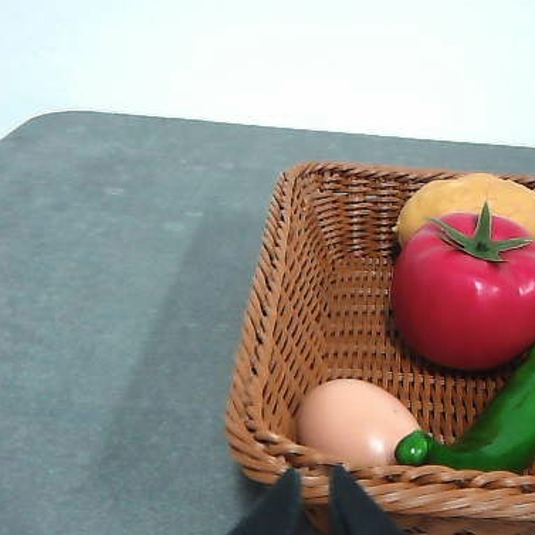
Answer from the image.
<question>In top-left-origin pixel coordinates, would checking whether the y of the tomato at column 473, row 281 exceeds the y of the egg at column 351, row 419 return true?</question>
<answer>no</answer>
<question>If rows were numbered upward starting from the bottom edge, which of the tomato at column 473, row 281 or the egg at column 351, row 419 would be in a lower-numbered row?</question>
<answer>the egg</answer>
<question>Which sits closer to the frame's left border: the egg at column 351, row 419 or the tomato at column 473, row 281?</question>
<answer>the egg</answer>
<question>If a zoomed-in crop is centered on the green pepper at column 524, row 416 and I want it on the egg at column 351, row 419 instead, which way do I slide the crop, left or right?</question>
<answer>left</answer>
